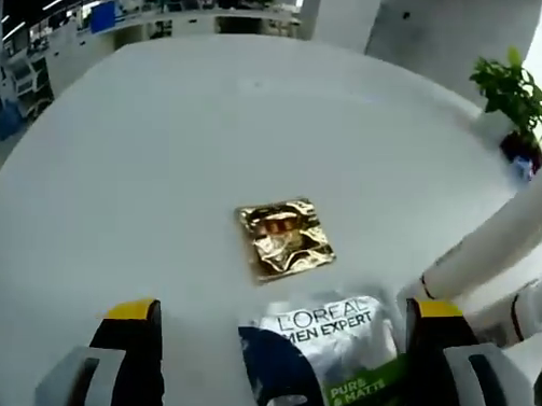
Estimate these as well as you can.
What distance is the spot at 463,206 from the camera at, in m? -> Its depth is about 0.237 metres.
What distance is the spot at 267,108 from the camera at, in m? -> Its depth is about 0.298 metres.
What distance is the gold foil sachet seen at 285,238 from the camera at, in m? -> Its depth is about 0.170 metres.
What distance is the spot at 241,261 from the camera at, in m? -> Its depth is about 0.156 metres.
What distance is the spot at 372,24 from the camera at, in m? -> Its depth is about 1.796 metres.
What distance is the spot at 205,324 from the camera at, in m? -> Its depth is about 0.124 metres.
